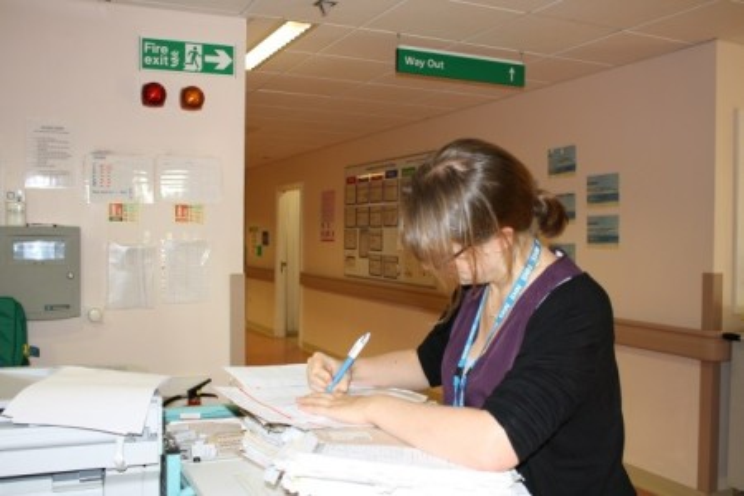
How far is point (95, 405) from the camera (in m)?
1.142
